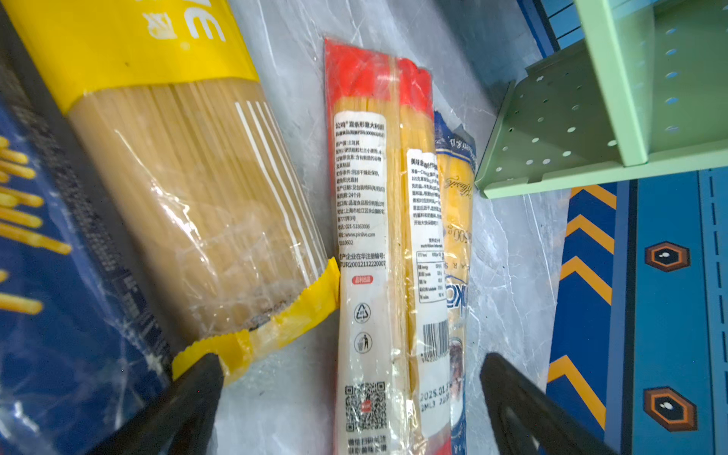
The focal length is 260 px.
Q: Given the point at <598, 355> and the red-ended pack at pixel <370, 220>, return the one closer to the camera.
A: the red-ended pack at pixel <370, 220>
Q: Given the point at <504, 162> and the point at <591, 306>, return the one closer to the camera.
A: the point at <504, 162>
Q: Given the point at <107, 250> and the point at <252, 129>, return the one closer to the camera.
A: the point at <107, 250>
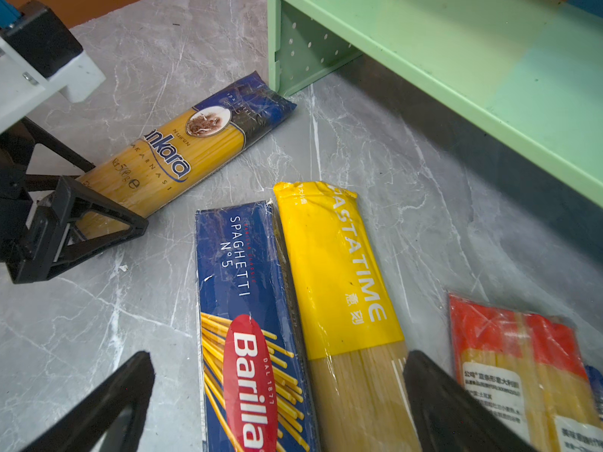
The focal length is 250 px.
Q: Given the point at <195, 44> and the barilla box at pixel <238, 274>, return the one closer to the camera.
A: the barilla box at pixel <238, 274>
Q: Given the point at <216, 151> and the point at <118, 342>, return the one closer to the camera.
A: the point at <118, 342>
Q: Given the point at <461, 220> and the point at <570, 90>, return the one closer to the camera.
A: the point at <570, 90>
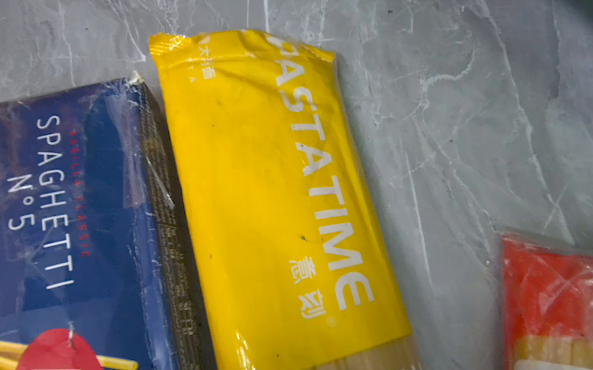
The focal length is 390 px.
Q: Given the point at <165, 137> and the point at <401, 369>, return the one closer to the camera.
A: the point at <401, 369>
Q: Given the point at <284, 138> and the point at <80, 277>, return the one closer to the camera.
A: the point at <80, 277>
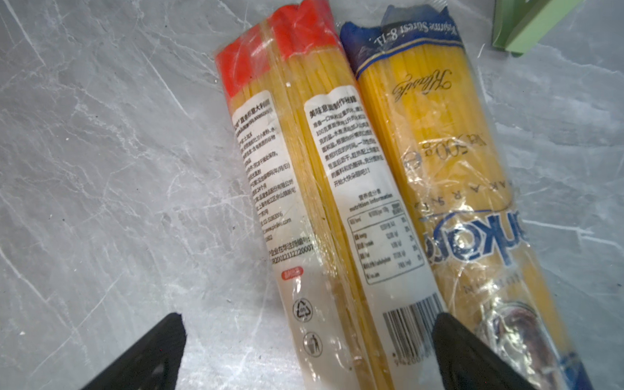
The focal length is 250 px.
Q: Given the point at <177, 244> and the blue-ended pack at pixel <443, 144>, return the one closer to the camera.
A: the blue-ended pack at pixel <443, 144>
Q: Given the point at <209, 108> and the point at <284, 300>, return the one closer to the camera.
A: the point at <284, 300>
